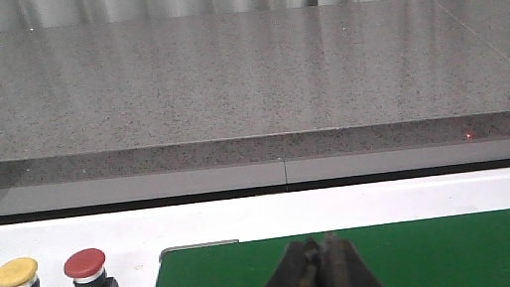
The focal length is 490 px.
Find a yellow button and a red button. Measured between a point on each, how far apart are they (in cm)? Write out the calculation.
Yellow button: pixel (18, 271), depth ≈ 47.0 cm
Red button: pixel (82, 264), depth ≈ 47.2 cm
Difference across the image ≈ 6.1 cm
Depth difference = 47.2 − 47.0 = 0.2 cm
Distance = √(difference across the image² + depth difference²) = √(6.1² + 0.2²) = 6.1 cm
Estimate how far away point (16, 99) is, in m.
0.778
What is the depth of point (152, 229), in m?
0.630
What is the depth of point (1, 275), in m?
0.465
